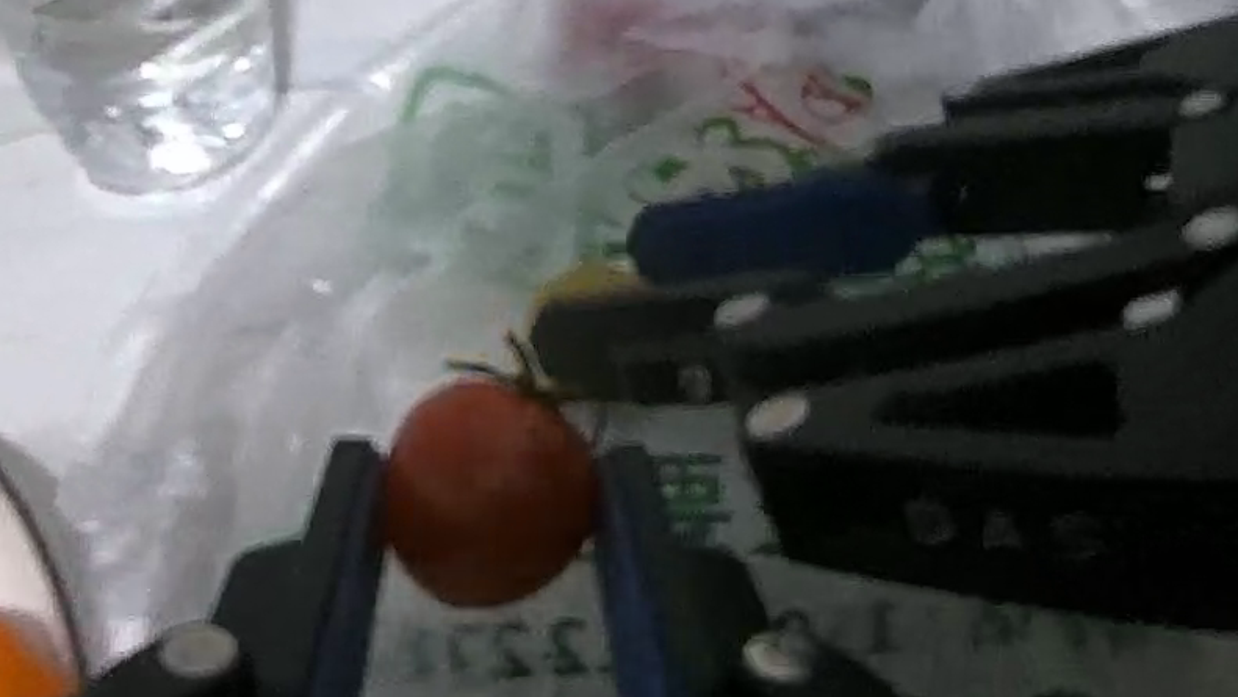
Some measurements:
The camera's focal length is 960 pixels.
### What's the red tomato seen at (492,498)'s width?
approximately 26 mm

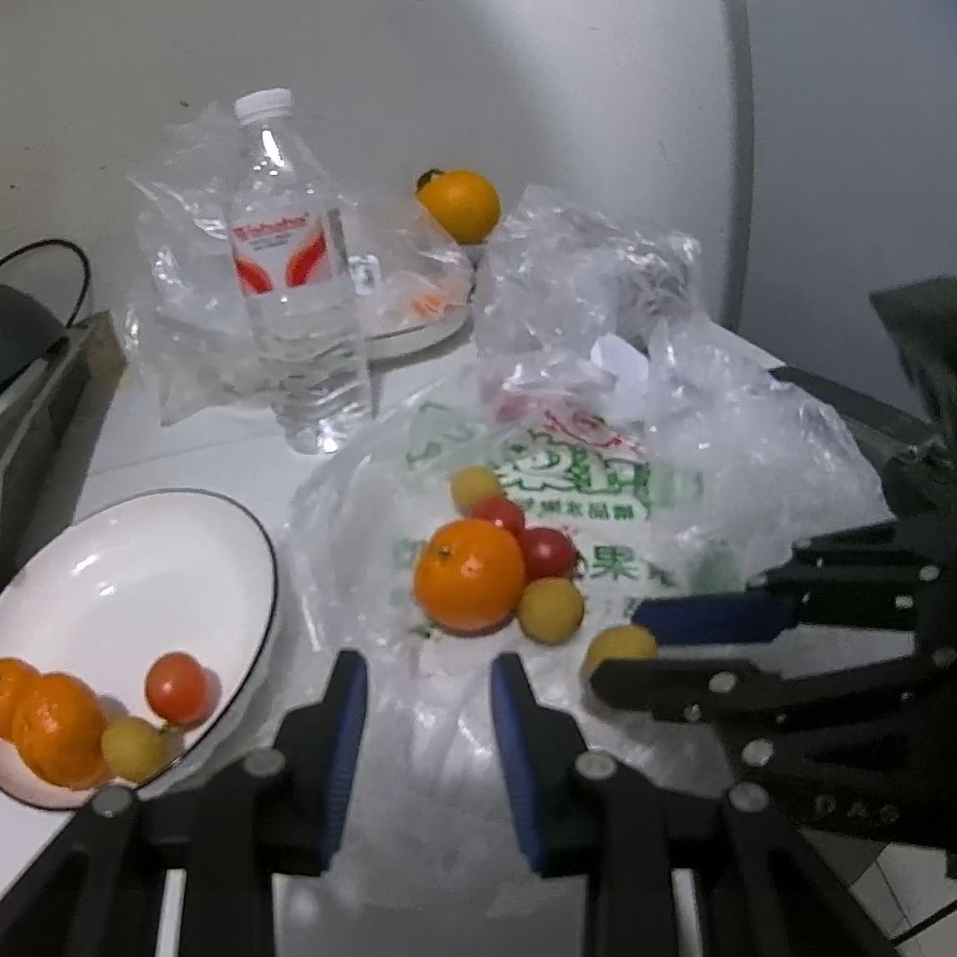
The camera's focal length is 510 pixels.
### What's the yellow fruit seen at (550,609)'s width?
approximately 26 mm

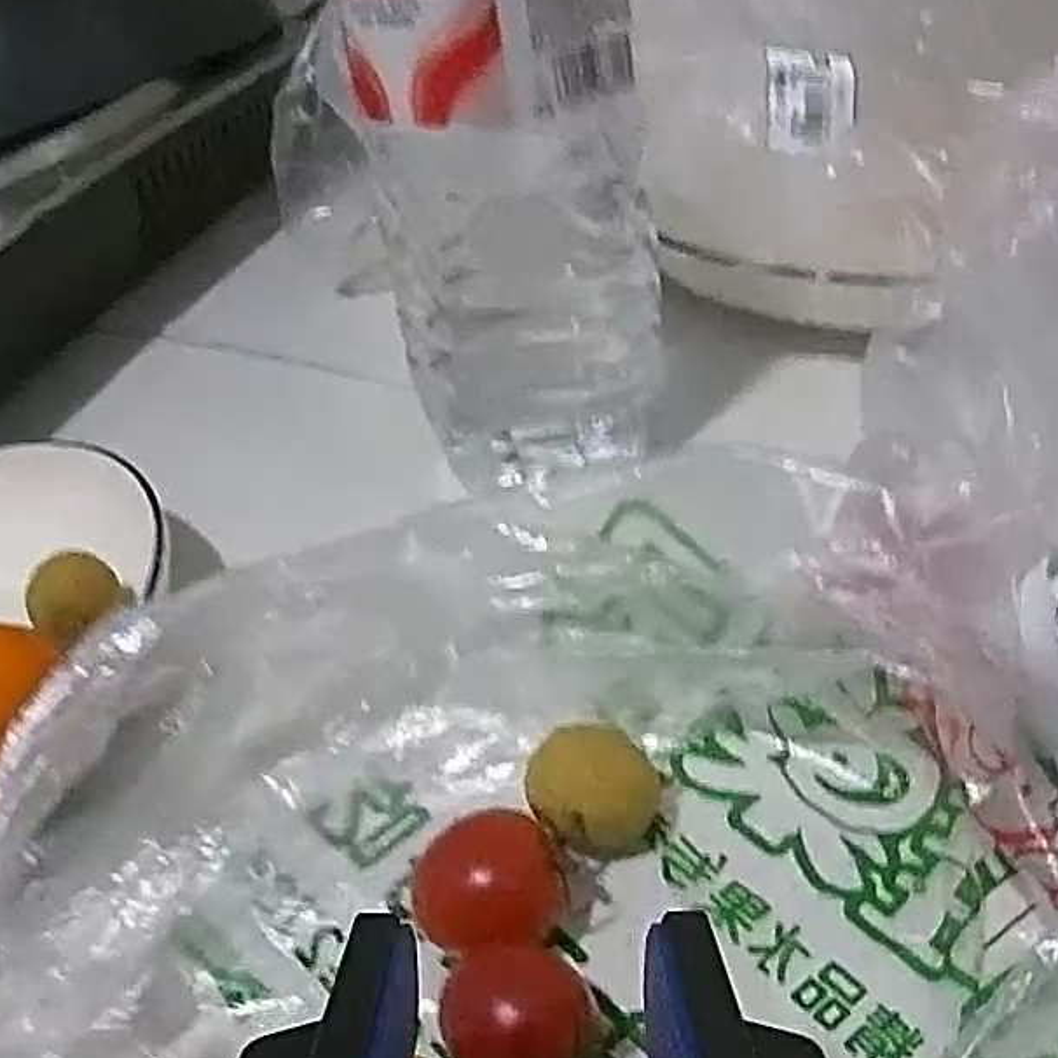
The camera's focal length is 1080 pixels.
### What's the yellow-green round fruit seen at (587,783)'s width?
approximately 27 mm

